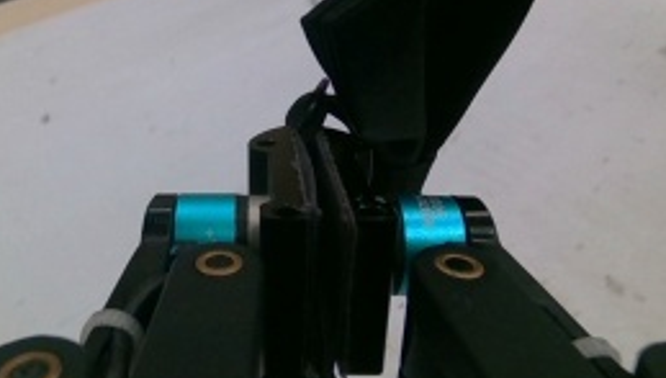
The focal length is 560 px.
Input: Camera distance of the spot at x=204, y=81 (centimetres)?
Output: Around 31.7 centimetres.
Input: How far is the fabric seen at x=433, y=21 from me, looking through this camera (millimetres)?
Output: Around 101 millimetres.
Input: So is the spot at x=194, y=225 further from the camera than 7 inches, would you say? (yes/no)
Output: No.
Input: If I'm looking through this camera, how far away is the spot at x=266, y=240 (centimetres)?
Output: Around 8.1 centimetres.
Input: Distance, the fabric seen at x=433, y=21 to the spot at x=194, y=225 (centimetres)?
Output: Around 5.5 centimetres.
